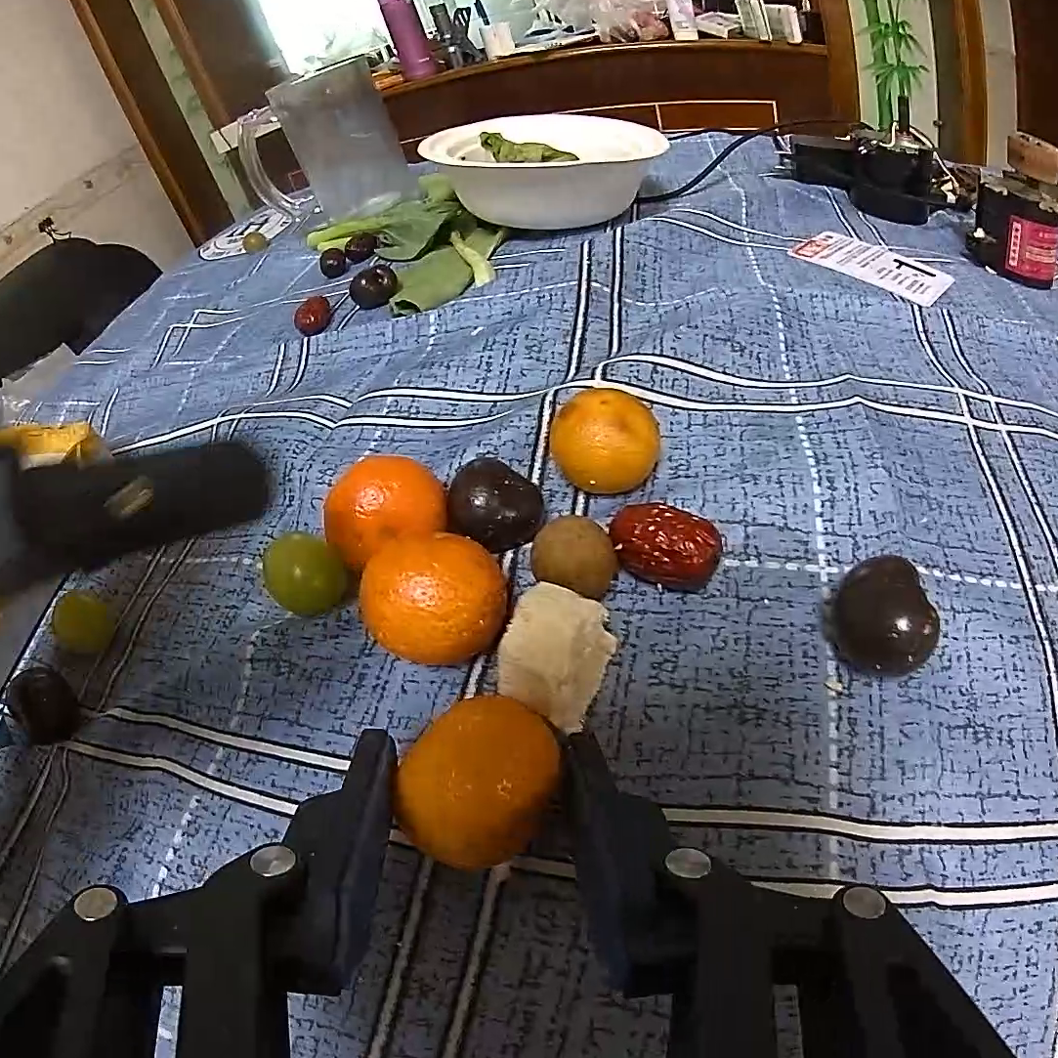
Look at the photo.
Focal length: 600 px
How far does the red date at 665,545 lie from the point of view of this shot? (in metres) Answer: 0.141 m
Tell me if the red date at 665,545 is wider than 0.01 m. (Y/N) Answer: Y
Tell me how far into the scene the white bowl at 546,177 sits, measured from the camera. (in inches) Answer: 10.2 in
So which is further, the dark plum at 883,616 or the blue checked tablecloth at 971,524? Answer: the blue checked tablecloth
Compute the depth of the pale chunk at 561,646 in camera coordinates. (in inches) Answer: 4.7 in
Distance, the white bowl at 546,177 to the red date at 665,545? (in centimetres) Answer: 23.8 cm
